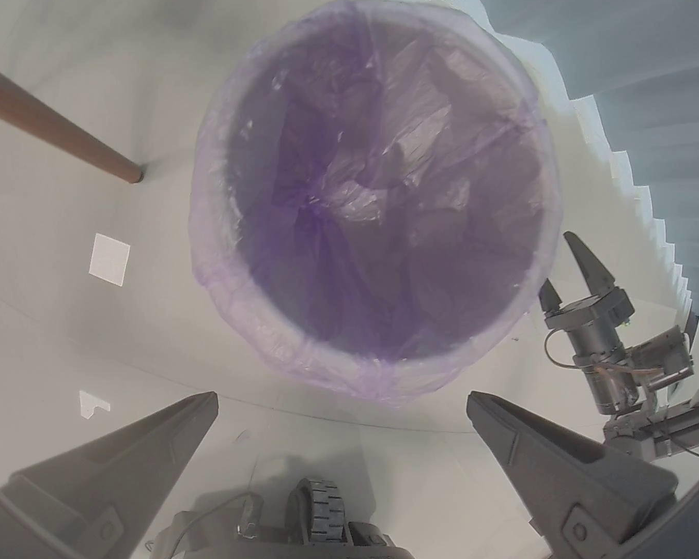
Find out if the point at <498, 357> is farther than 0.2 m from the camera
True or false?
True
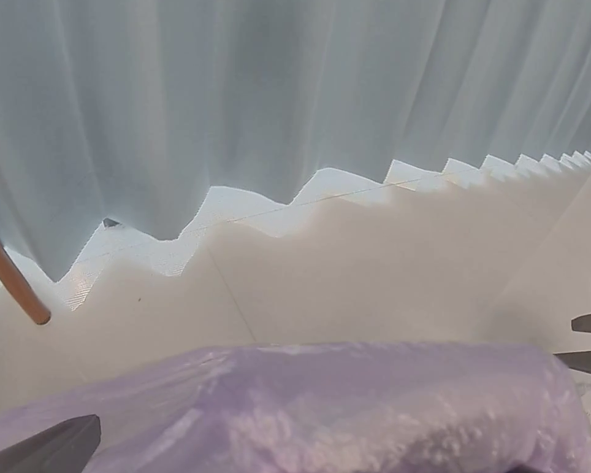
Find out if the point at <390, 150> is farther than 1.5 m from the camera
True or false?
False
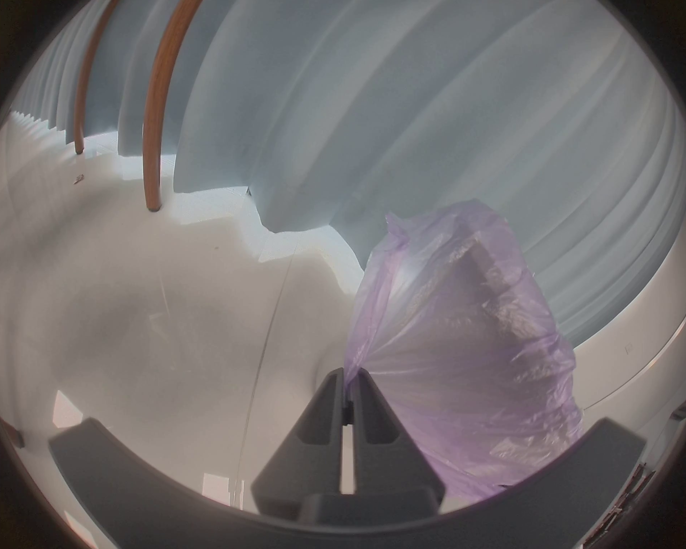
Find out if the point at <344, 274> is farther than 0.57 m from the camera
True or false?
False
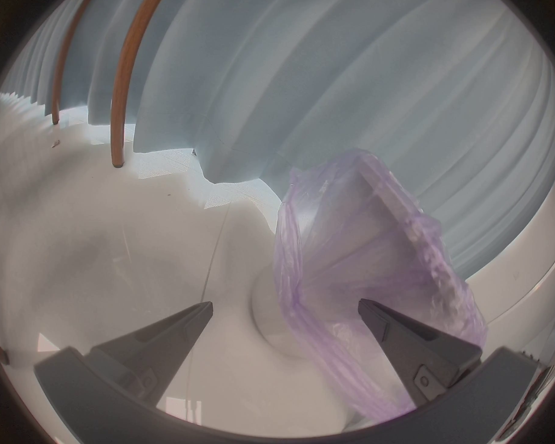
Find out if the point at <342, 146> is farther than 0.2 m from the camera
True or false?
True
